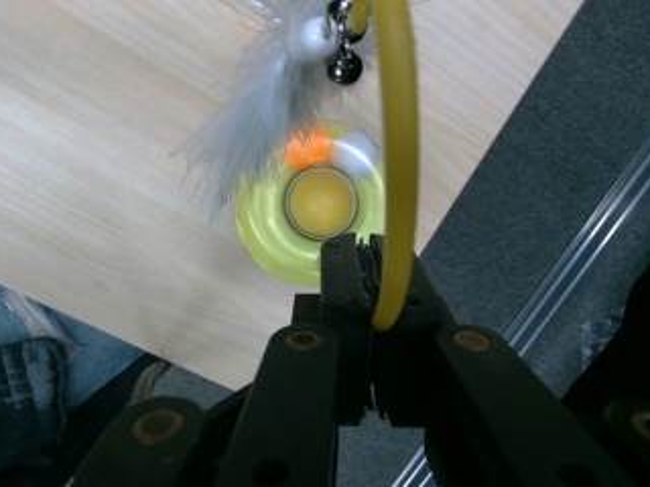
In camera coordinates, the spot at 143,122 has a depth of 29.4 cm.
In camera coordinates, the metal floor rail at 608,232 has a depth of 108.9 cm.
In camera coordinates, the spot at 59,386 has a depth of 35.0 cm.
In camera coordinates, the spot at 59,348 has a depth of 33.2 cm.
